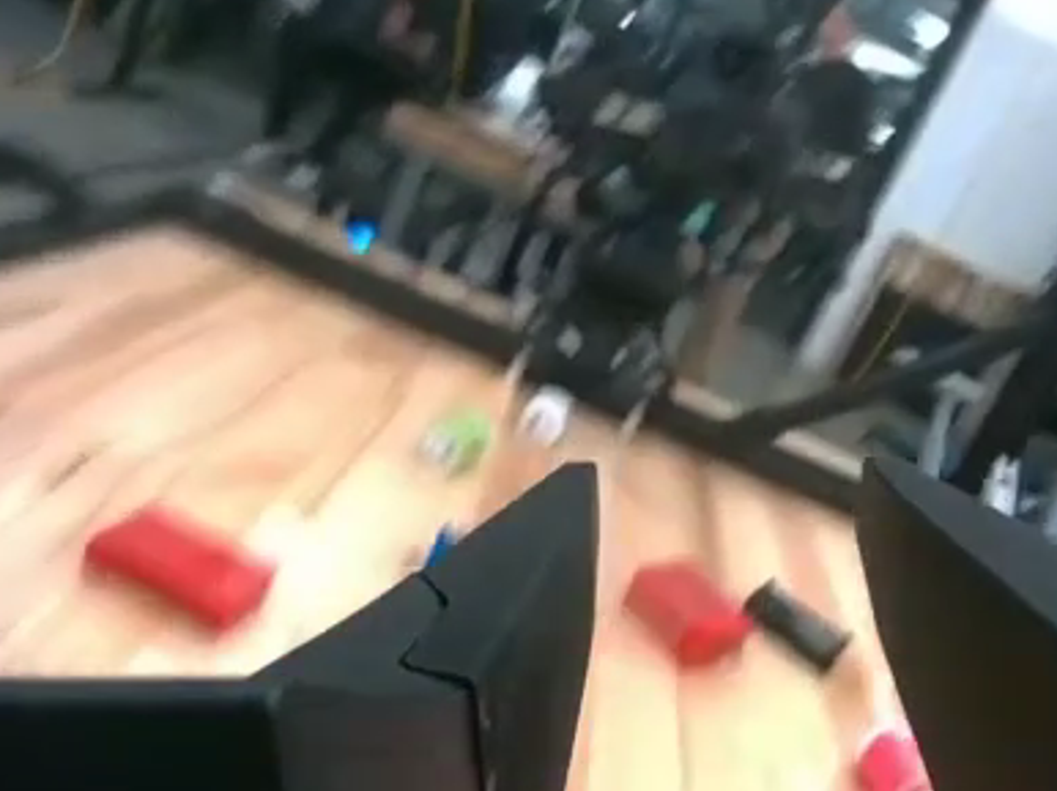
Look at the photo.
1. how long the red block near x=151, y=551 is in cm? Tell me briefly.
6.9 cm end to end.
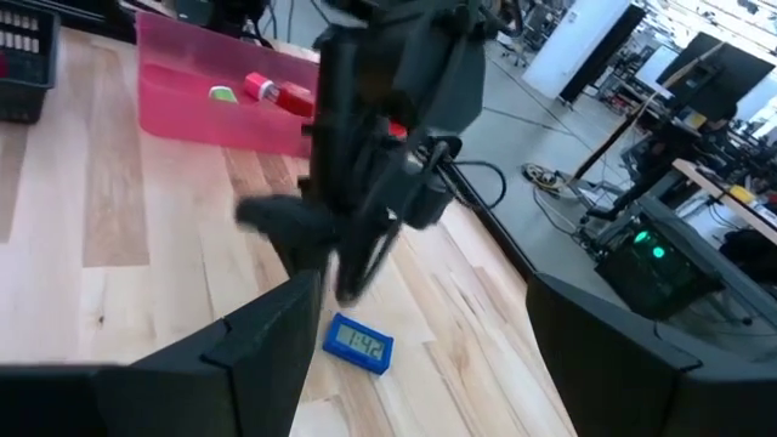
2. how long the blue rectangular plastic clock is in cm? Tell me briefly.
6.2 cm end to end.
